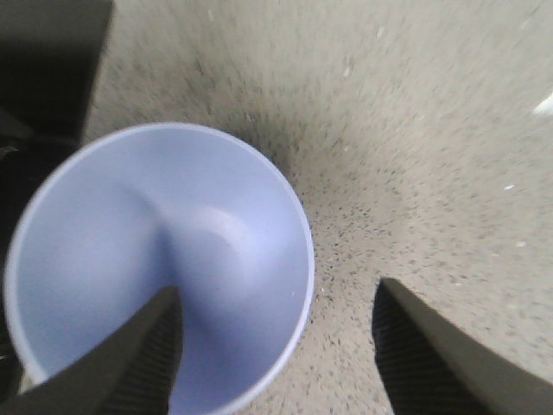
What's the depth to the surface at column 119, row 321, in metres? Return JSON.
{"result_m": 0.238}

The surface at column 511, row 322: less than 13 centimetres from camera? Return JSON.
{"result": false}

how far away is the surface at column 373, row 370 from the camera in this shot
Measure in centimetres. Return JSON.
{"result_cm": 25.3}

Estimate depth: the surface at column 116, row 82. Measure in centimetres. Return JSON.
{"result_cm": 31.2}

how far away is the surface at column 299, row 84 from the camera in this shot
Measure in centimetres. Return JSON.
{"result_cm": 30.8}

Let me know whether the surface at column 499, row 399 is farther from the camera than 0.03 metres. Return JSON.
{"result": true}

